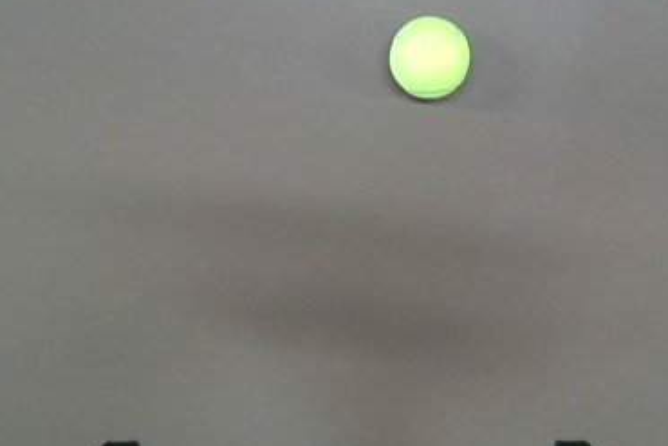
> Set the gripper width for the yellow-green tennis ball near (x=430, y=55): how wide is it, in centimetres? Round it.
7
